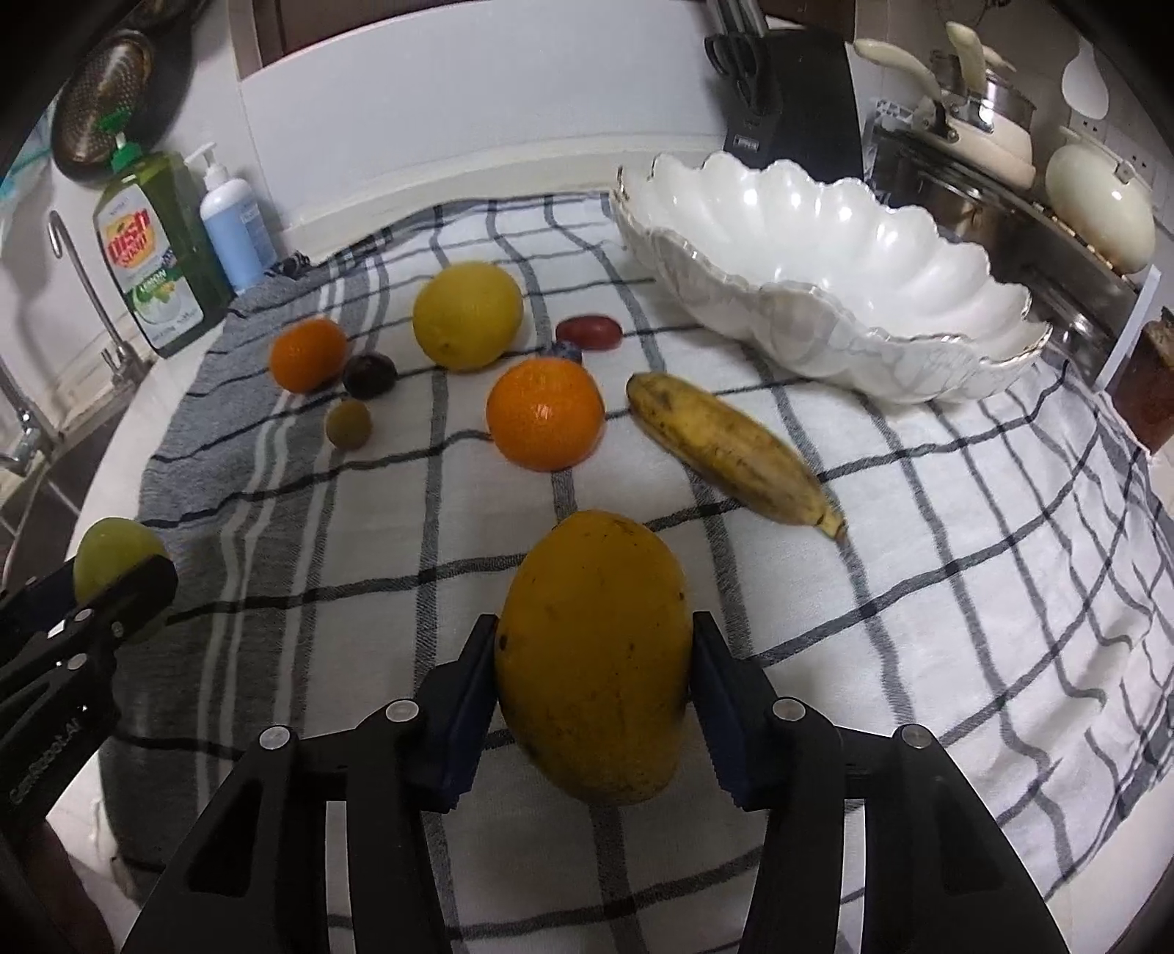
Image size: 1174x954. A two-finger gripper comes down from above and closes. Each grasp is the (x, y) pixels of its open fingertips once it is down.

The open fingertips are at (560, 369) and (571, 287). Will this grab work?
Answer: No

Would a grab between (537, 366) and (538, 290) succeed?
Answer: No

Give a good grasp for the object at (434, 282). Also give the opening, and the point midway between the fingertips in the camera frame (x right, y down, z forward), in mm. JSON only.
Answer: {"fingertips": [[389, 360], [554, 305]], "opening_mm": 89, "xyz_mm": [-61, -89, 211]}

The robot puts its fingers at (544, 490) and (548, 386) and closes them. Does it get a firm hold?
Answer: Yes

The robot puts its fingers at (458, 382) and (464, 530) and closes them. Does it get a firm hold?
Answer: No

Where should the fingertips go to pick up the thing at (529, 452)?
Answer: [[459, 407], [649, 470]]

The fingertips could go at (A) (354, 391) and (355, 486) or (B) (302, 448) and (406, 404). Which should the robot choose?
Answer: B

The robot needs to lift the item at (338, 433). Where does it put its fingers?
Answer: [[296, 474], [412, 395]]

